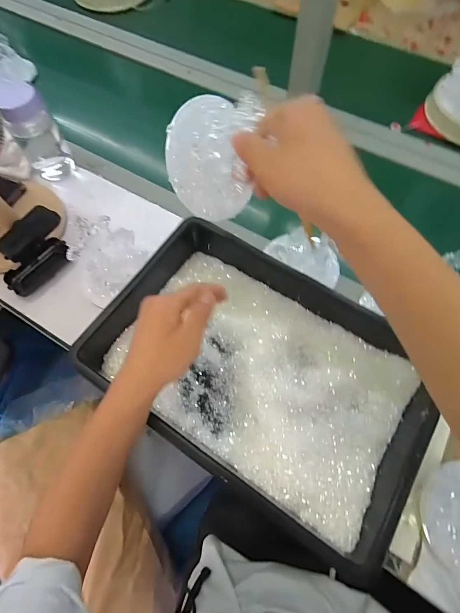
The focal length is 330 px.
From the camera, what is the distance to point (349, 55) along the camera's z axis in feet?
2.93

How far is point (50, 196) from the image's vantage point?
61.5cm

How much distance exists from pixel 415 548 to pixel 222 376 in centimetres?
31.3

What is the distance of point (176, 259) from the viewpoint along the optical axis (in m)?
0.52

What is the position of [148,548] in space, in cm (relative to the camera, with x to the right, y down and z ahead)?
(-20.6, 60.9, 82.7)

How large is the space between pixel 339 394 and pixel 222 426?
0.17 m

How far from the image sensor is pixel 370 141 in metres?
0.75

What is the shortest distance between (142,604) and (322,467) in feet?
2.30

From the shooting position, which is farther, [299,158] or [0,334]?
[0,334]

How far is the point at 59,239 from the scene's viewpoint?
566 mm

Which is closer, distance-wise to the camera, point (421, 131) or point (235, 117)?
point (235, 117)

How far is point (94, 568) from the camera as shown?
2.473ft

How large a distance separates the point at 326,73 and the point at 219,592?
120.3 cm

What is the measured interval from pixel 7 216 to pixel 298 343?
1.753 ft

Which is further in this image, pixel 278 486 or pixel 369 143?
pixel 369 143

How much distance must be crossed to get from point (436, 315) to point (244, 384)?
0.28 m

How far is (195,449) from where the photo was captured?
368 millimetres

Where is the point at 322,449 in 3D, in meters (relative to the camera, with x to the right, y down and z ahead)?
(0.120, 0.186, 0.427)

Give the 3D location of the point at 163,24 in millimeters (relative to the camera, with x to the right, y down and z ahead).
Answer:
(-201, -854, 996)

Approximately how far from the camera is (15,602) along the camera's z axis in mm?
308

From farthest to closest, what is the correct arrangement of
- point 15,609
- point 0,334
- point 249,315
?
point 0,334 → point 249,315 → point 15,609

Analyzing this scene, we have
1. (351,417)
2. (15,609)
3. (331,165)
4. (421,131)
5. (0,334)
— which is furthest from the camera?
(0,334)

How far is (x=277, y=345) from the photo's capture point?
0.48 m
